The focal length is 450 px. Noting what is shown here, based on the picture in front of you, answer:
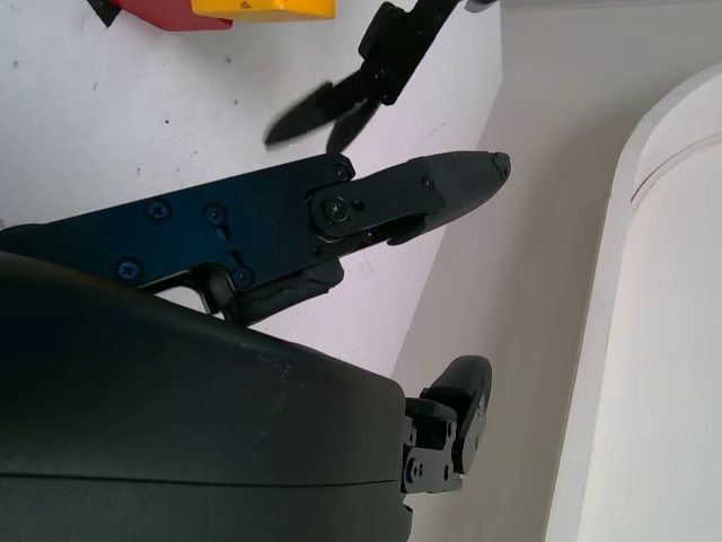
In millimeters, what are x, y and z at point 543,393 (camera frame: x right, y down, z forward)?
(299, 210, 766)

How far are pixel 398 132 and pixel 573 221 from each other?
0.512 m

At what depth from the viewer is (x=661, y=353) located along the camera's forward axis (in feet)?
2.615

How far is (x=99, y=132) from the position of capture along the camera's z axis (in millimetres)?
226

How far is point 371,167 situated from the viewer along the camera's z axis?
52.5cm

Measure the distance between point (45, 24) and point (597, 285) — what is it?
30.00 inches

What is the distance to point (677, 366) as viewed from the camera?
78.0 cm

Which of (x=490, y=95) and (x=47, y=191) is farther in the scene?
(x=490, y=95)

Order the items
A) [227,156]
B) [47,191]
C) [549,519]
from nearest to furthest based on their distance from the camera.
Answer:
1. [47,191]
2. [227,156]
3. [549,519]

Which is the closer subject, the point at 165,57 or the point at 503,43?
the point at 165,57

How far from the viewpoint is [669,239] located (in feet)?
3.053

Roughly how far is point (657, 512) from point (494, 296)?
419 millimetres

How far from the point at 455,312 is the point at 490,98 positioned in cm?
53.7

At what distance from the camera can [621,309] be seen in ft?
2.806

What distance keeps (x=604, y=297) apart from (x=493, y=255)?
229 mm

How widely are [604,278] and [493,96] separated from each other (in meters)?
0.547

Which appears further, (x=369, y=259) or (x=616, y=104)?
(x=616, y=104)

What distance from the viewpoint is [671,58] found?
1072 mm

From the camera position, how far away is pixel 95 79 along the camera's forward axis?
21.9 cm

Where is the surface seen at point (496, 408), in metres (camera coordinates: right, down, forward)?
(0.218, 0.234, 0.764)

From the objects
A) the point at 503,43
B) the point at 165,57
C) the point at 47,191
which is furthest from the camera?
the point at 503,43

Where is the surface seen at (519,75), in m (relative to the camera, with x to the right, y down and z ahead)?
(0.374, -0.495, 1.106)

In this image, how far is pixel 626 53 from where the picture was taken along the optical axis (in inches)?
43.12
